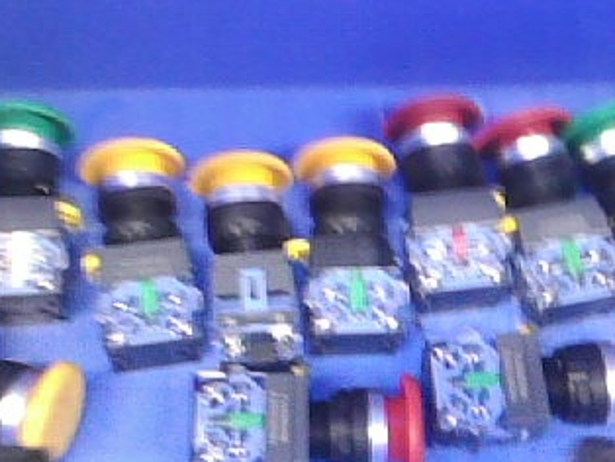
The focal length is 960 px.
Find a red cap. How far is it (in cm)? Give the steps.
Pixel: (447, 106)
Endpoints: (384, 122), (479, 107)
Span in the image = sqrt((479 - 384)^2 + (122 - 107)^2) = 96 px
True span ≈ 3.5 cm
Depth = focal length * true span / span in the image = 960 * 3.5 / 96 = 35.0 cm
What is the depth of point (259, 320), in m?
0.326
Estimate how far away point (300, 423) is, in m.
0.317
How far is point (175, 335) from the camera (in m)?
0.326
